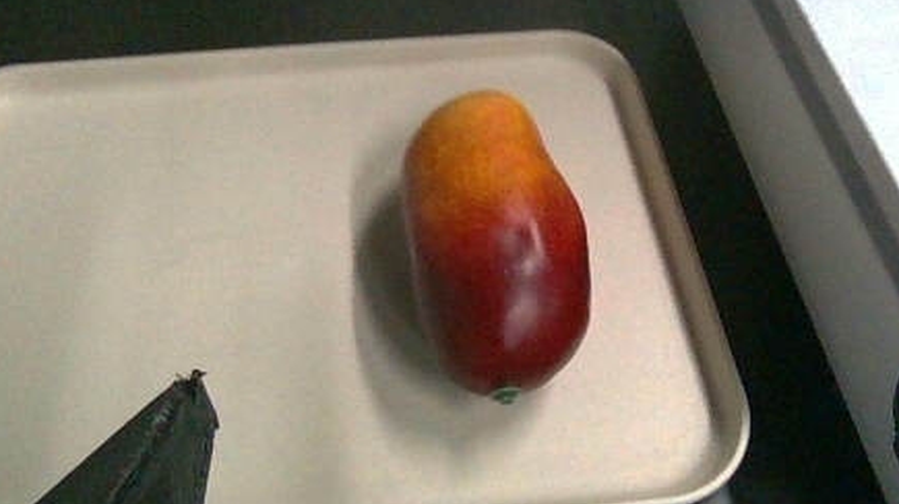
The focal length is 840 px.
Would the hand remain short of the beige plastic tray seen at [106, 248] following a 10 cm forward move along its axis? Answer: yes
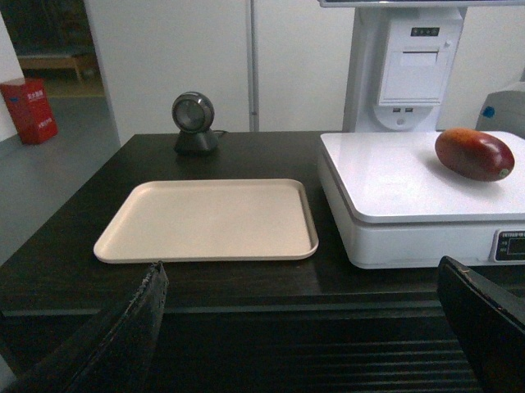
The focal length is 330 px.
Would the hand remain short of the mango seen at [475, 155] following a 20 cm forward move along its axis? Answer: yes
